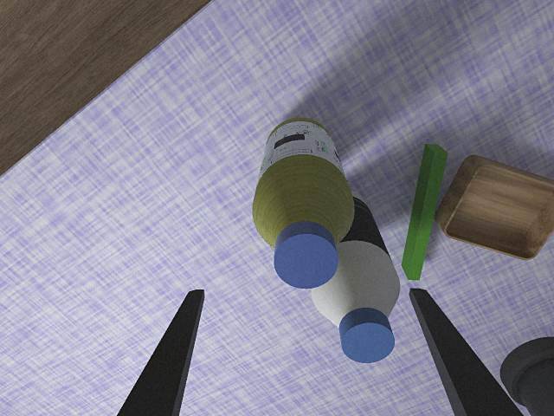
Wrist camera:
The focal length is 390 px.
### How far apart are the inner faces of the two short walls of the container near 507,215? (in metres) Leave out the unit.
0.09

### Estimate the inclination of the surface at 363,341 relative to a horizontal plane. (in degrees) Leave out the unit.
0

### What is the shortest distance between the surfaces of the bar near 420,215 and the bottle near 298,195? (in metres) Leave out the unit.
0.08

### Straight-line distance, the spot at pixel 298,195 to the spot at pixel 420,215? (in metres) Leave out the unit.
0.18

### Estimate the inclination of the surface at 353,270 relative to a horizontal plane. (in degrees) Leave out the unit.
62

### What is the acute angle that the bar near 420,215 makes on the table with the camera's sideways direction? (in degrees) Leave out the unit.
88

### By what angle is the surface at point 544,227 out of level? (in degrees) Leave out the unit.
90

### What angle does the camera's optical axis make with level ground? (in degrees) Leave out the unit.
65

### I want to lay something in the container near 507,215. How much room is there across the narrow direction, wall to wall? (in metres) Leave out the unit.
0.07

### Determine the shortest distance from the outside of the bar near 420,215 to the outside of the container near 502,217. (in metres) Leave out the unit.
0.01

